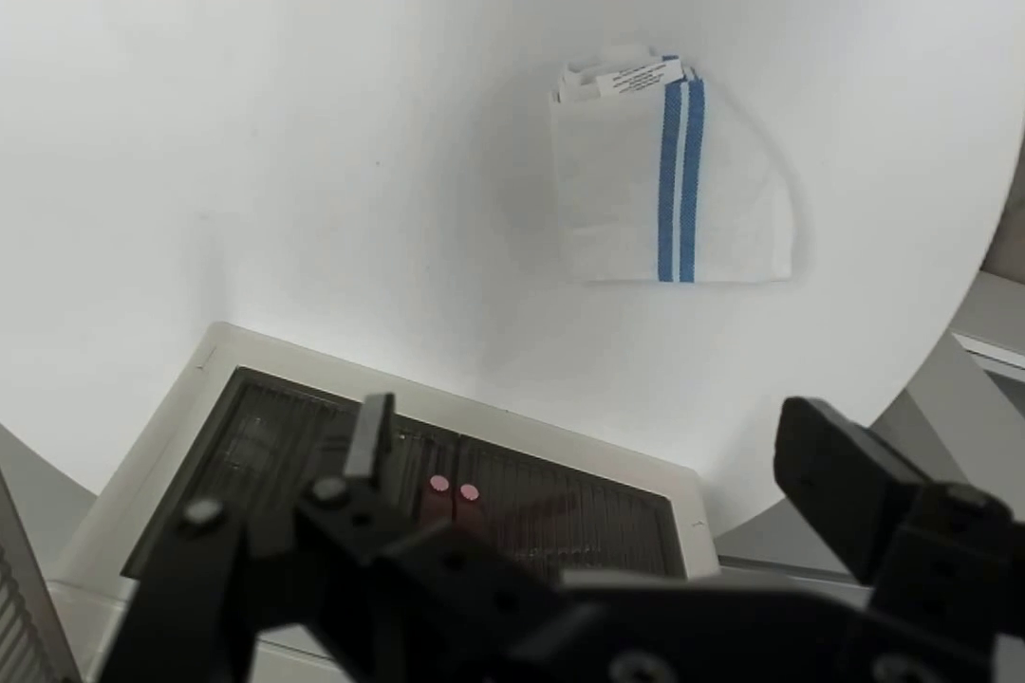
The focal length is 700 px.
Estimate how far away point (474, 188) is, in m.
0.521
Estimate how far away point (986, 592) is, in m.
0.088
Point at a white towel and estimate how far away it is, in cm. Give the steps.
Pixel: (673, 191)
Edge pixels: (556, 173), (770, 158)
Size in pixels = sqrt((770 - 556)**2 + (173 - 158)**2) = 215 px
Actual size ~ 14.8 cm
Depth = focal length * actual size / size in pixels = 700 * 14.8 / 215 = 48.2 cm
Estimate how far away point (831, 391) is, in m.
0.617
